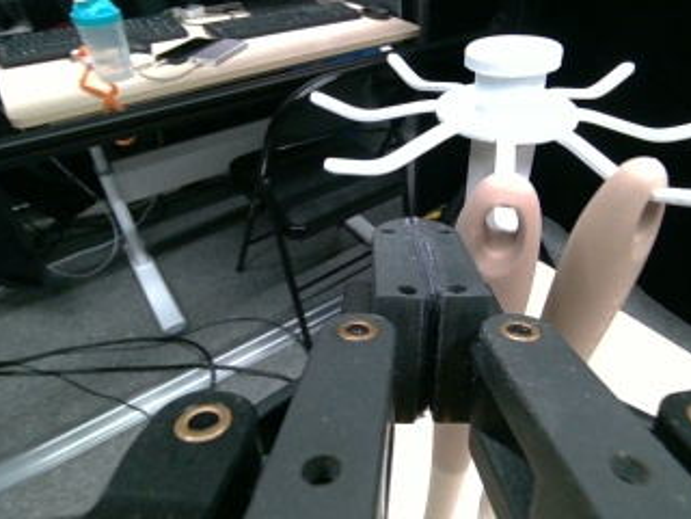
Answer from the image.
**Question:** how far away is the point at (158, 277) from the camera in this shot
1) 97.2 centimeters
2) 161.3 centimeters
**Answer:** 2)

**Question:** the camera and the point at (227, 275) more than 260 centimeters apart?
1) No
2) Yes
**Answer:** 1)

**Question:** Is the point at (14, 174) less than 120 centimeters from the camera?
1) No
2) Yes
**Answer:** 1)

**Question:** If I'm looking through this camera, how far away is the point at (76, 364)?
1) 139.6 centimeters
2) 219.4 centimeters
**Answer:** 1)

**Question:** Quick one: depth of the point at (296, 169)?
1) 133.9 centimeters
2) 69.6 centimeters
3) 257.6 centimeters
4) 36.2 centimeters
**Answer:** 1)

